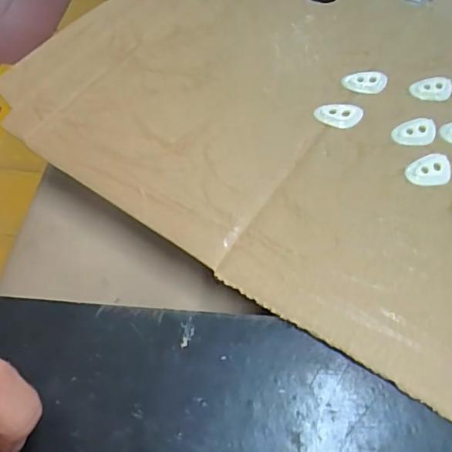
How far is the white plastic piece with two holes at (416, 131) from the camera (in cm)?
24.5
